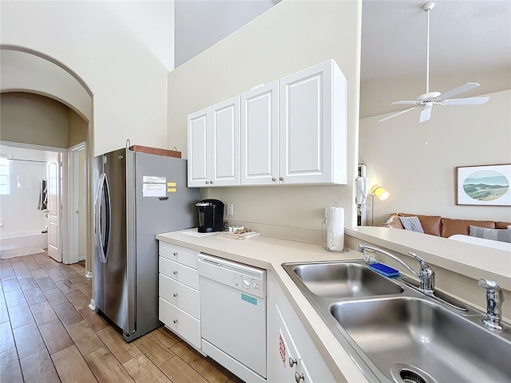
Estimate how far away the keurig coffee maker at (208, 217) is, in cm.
219.3
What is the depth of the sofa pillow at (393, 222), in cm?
383.7
